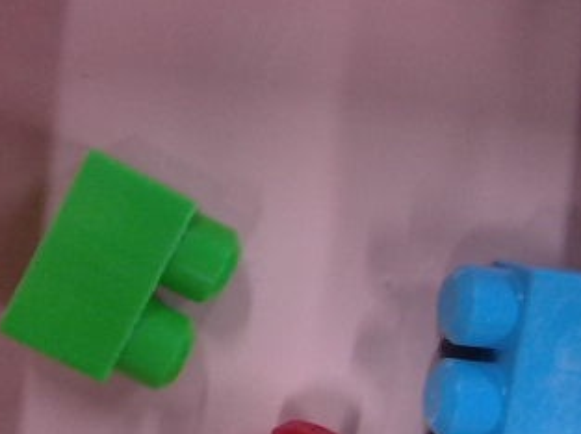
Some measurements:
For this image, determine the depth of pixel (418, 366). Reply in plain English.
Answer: The z-distance from the camera to pixel (418, 366) is 31.2 cm.
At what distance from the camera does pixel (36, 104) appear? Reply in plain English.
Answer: In camera coordinates, pixel (36, 104) has a depth of 28.8 cm.
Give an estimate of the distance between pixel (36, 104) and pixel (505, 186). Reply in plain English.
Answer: A string stretched from pixel (36, 104) to pixel (505, 186) would measure 16.6 cm.
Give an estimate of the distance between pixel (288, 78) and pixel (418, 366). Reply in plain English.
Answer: Pixel (418, 366) lies at a distance from pixel (288, 78) of about 11.2 cm.
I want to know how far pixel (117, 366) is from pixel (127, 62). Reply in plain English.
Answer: distance from pixel (117, 366) to pixel (127, 62) is roughly 10.3 cm
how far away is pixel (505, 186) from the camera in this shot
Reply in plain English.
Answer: Pixel (505, 186) lies at roughly 31.4 cm from the camera.
